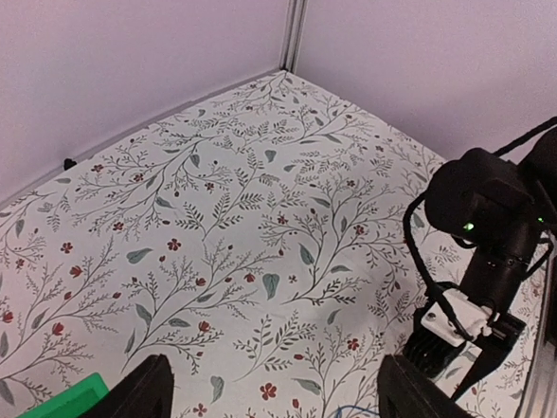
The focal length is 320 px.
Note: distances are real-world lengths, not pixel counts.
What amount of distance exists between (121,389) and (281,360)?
0.855 ft

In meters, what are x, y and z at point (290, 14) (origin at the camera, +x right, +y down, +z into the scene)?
(0.029, -0.458, 0.668)

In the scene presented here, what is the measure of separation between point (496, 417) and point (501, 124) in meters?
0.52

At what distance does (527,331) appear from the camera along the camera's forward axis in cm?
34.9

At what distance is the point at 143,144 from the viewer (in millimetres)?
484

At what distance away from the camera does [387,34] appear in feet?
1.90

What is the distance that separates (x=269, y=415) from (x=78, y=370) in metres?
0.20

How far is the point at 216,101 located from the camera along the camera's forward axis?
0.59 metres

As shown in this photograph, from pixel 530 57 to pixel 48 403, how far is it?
792mm

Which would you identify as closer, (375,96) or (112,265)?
(112,265)

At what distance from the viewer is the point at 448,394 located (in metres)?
0.29

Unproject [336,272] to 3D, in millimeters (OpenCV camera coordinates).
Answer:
(71, 77, 382)

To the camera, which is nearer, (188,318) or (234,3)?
(188,318)

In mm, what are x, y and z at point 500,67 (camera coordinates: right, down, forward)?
(415, -263, 465)

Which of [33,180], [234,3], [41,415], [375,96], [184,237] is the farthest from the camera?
[375,96]

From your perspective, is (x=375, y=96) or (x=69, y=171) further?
(x=375, y=96)

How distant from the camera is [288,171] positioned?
48.9 cm

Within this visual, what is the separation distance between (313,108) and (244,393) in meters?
0.53

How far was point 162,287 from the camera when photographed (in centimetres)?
33.4

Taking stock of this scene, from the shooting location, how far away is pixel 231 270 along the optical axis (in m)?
0.36

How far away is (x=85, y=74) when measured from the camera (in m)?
0.40

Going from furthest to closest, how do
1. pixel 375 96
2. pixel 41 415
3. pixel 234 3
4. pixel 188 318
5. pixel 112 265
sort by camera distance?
1. pixel 375 96
2. pixel 234 3
3. pixel 112 265
4. pixel 188 318
5. pixel 41 415

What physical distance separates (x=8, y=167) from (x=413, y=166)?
675 mm
